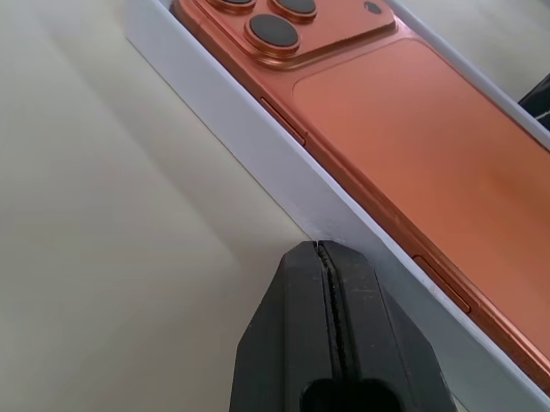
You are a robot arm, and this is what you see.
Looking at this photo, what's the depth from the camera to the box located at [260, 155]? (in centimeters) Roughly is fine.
I'd say 10 cm.
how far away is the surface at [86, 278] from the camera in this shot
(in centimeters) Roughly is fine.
Approximately 8 cm.
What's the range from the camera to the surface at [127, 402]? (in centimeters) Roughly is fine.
Close to 7 cm.
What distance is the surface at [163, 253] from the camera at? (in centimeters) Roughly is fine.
Depth: 9 cm.
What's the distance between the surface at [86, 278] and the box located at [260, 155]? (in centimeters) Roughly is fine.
approx 5 cm
